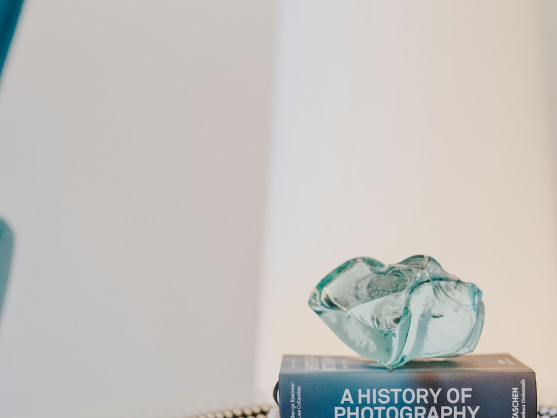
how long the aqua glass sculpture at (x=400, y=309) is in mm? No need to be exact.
Looks like 141 millimetres.

